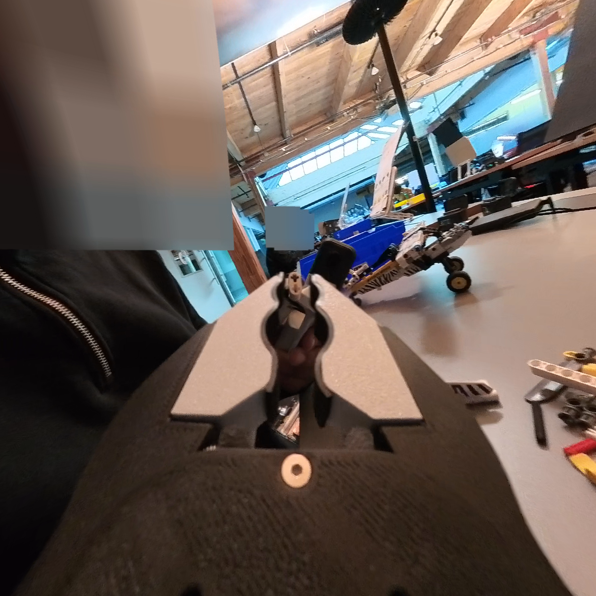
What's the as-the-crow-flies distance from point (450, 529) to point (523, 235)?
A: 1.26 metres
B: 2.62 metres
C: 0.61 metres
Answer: C
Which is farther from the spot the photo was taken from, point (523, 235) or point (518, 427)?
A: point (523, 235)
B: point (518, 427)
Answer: A
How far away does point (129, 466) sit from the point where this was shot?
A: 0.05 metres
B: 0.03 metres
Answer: A
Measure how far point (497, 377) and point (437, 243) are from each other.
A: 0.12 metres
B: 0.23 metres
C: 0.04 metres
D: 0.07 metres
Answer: B
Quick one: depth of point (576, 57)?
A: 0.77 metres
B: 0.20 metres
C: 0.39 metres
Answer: C
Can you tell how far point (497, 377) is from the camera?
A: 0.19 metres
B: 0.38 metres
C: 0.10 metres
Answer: A
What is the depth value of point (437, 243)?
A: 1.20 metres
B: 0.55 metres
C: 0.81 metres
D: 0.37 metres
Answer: D
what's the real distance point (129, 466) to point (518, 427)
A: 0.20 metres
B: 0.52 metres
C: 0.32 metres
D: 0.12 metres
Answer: A
